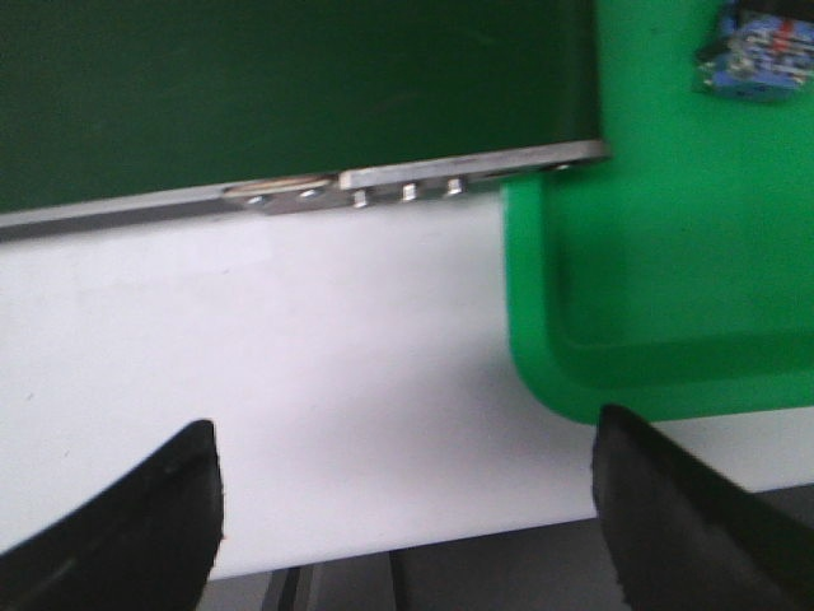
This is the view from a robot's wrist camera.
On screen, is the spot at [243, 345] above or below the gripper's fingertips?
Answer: above
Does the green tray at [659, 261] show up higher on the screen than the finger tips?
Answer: yes
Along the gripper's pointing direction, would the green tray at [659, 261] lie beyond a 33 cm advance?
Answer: no
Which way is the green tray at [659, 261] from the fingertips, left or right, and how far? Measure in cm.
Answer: right 10.0
